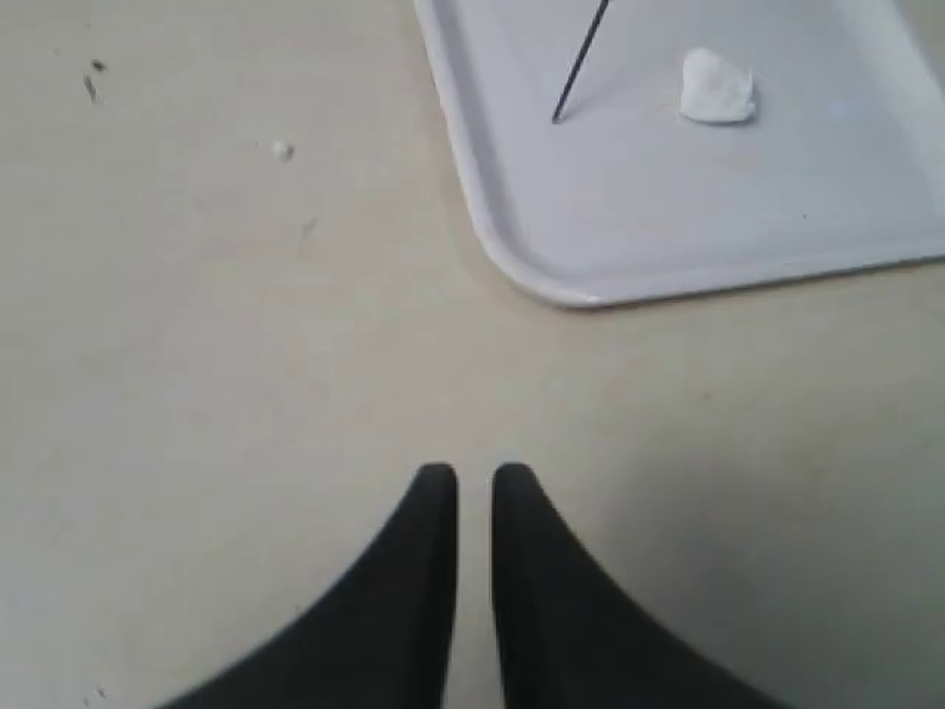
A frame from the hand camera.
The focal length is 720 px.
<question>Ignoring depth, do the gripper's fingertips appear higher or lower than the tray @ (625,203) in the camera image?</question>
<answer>Lower</answer>
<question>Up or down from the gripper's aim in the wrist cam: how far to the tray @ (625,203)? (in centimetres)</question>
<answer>Up 2.5 centimetres</answer>
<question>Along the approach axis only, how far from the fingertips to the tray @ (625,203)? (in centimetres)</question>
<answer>13.3 centimetres</answer>
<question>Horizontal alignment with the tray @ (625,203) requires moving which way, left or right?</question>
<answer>Right</answer>
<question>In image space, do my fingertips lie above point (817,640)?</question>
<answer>Yes</answer>
